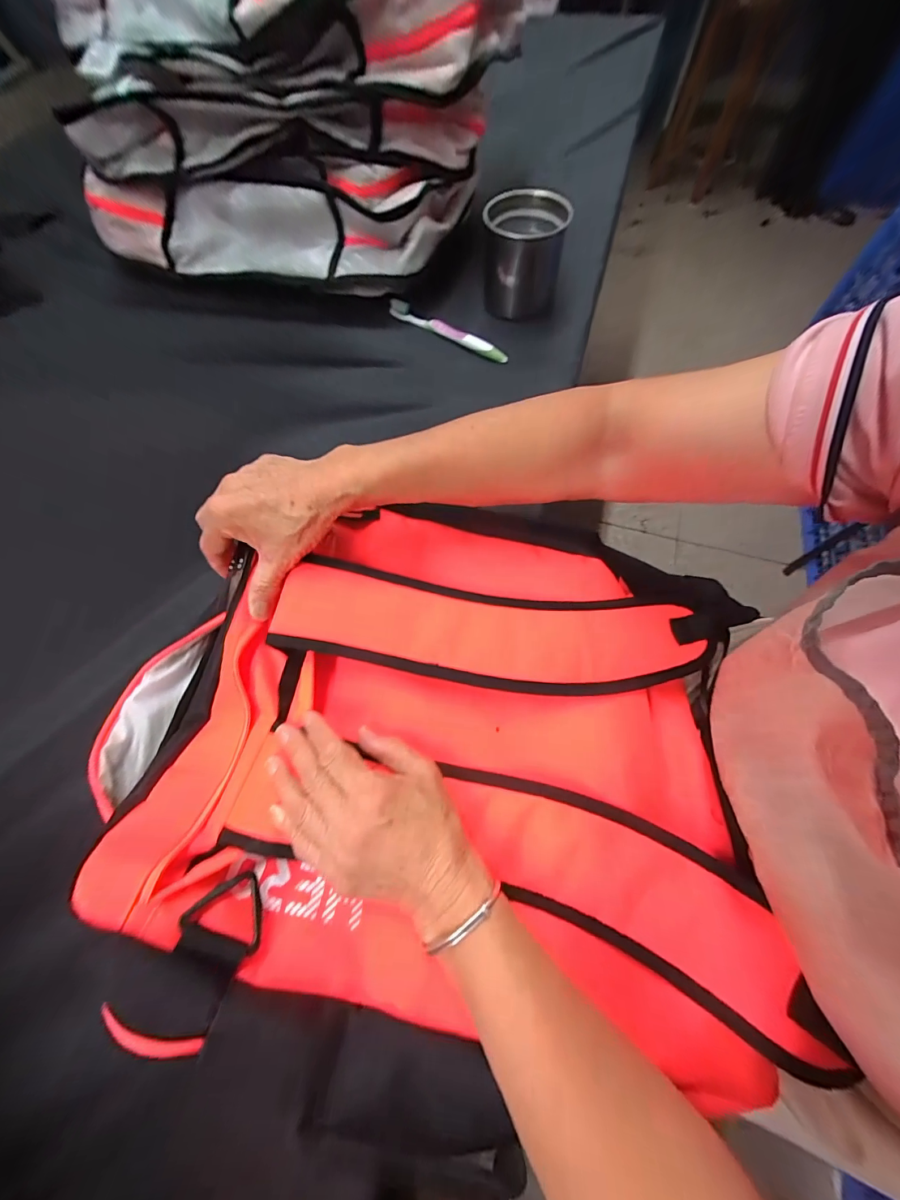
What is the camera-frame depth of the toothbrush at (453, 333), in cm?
49.7
